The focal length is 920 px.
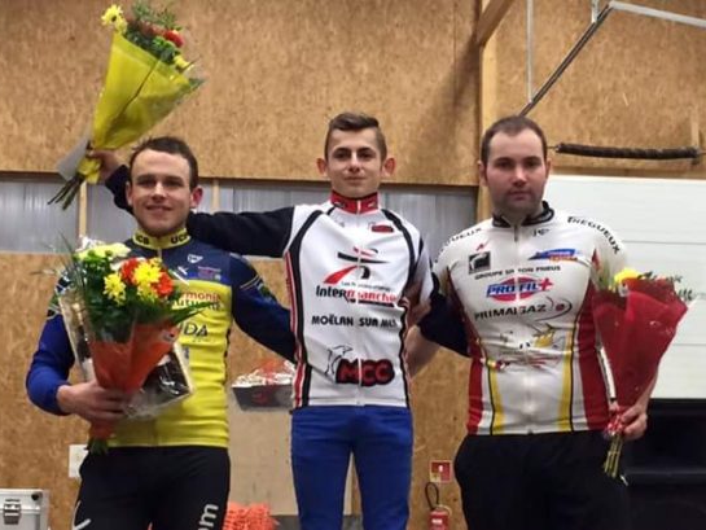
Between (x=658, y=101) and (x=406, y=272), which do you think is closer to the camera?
(x=406, y=272)

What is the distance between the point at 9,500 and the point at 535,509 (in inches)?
79.6

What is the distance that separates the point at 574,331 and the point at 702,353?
8.85 ft

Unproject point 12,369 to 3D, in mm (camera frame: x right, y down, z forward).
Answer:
(-1798, 554, 4874)

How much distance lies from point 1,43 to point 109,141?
128 inches

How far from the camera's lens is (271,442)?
14.0 feet

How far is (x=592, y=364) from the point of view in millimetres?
2170

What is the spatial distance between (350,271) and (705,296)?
9.24 feet

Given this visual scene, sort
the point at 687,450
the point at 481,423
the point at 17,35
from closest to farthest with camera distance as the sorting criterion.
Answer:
the point at 481,423 → the point at 687,450 → the point at 17,35

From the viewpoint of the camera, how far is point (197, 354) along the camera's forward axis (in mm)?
2074

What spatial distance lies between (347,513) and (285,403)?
629 millimetres

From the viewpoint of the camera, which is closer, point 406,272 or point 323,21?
point 406,272

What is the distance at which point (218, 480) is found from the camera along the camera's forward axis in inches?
77.6

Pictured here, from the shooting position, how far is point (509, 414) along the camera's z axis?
2147 millimetres

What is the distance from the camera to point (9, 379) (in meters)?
4.87

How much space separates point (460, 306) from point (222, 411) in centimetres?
66

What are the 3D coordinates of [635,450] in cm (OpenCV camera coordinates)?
(97, 64, 316)

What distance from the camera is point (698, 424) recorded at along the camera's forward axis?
314cm

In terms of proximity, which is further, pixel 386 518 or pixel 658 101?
pixel 658 101

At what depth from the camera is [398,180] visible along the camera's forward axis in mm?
5124

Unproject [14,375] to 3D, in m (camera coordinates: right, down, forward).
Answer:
(-1.78, 0.58, 4.87)

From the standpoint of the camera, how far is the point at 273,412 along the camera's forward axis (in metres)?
4.31

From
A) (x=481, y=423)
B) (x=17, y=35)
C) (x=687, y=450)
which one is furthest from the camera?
(x=17, y=35)
